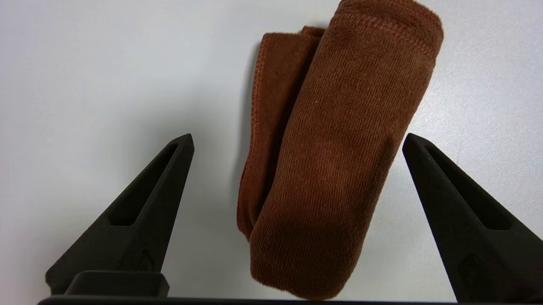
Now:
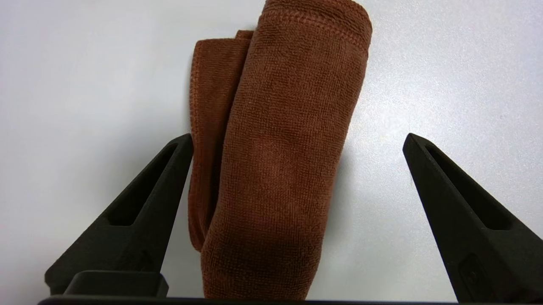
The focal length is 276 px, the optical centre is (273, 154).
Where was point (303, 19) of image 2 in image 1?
[380, 26]
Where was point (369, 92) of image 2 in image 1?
[426, 100]
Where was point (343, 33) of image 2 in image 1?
[417, 42]
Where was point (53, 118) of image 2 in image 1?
[120, 91]
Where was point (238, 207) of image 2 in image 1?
[293, 199]
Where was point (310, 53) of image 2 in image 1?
[382, 60]
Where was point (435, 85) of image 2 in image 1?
[496, 100]
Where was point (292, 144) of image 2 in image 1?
[351, 146]
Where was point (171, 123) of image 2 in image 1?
[227, 108]
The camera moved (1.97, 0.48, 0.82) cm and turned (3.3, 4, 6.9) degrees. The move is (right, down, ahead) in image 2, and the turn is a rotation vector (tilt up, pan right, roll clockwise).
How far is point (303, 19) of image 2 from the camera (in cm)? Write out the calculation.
Same point in image 1: (380, 26)
Lens distortion: small
Without the rotation = (380, 26) rotated by (-3.3, -4, -6.9) degrees = (342, 37)
Disparity in x = 342 − 303 = 39 px
Pixels from centre = 342 − 273 = 69 px
Depth = (focal length × move right − pixels from centre × move ahead) / disparity = (276 × 1.97 − 69 × 0.82) / 39 = (543.72 − 56.58) / 39 = 487.14 / 39 = 12.5 cm
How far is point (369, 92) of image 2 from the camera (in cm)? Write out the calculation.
Same point in image 1: (426, 100)
Lens distortion: small
Without the rotation = (426, 100) rotated by (-3.3, -4, -6.9) degrees = (394, 102)
Disparity in x = 394 − 369 = 25 px
Pixels from centre = 394 − 273 = 121 px
Depth = (focal length × move right − pixels from centre × move ahead) / disparity = (276 × 1.97 − 121 × 0.82) / 25 = (543.72 − 99.22) / 25 = 444.5 / 25 = 17.8 cm
